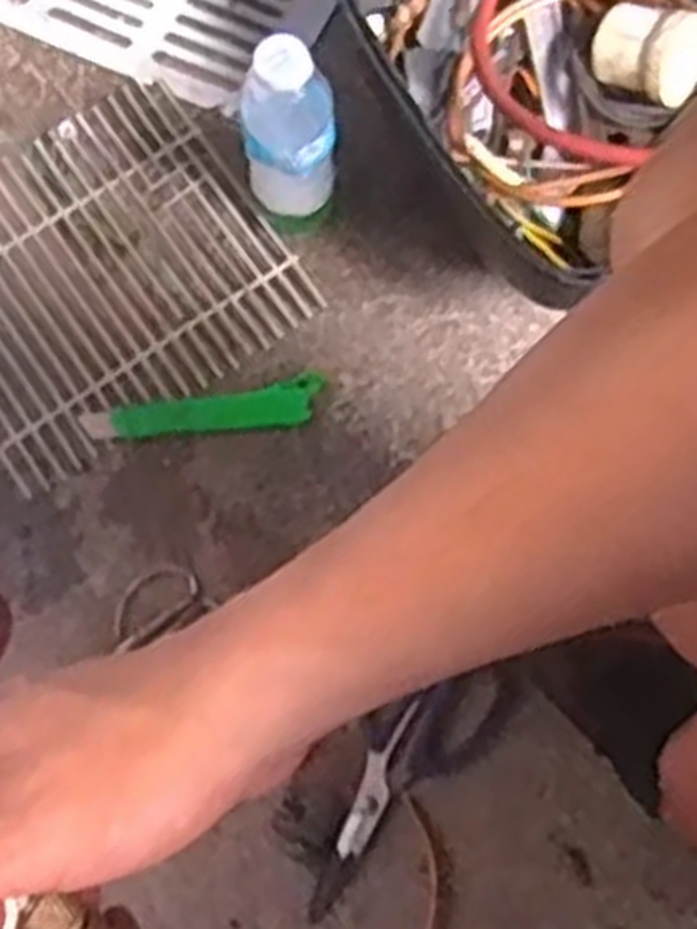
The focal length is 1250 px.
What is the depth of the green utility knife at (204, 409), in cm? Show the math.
Edges: (85, 431), (328, 385)
Actual size parallel to the image plane: about 16.1 cm
Size in pixels = sqrt((328 - 85)^2 + (431 - 385)^2) = 247 px
Depth = focal length * actual size / size in pixels = 1250 * 16.1 / 247 = 81.5 cm
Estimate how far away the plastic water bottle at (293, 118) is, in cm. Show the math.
Edges: (275, 34), (303, 226)
Actual size parallel to the image plane: about 12.2 cm
Size in pixels = sqrt((303 - 275)^2 + (226 - 34)^2) = 194 px
Depth = focal length * actual size / size in pixels = 1250 * 12.2 / 194 = 78.6 cm
